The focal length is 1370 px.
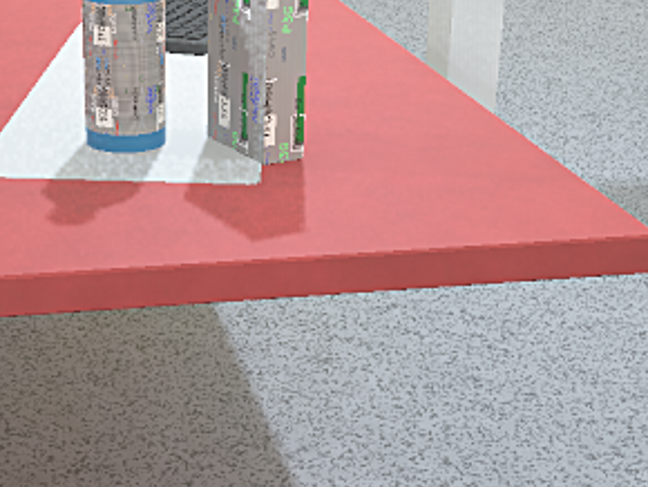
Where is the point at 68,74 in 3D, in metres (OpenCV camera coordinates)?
(-0.250, -0.166, 1.328)

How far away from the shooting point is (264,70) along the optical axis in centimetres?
105.4

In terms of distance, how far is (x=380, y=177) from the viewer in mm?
1065

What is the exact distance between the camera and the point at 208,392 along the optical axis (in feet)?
6.953

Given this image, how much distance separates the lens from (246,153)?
1.099 metres

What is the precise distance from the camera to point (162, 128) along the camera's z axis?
111.4 cm

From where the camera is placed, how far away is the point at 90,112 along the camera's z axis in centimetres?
109.9

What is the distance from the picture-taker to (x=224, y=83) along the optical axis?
111.0 centimetres

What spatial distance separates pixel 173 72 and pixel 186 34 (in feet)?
0.333

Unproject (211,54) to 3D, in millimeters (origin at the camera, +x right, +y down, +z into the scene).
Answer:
(-93, -155, 1120)

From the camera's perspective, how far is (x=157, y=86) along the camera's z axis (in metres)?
1.096

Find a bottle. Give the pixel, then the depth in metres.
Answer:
[124,32], 1.064 metres

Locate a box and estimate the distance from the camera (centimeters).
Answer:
(258, 39), 105.4 centimeters
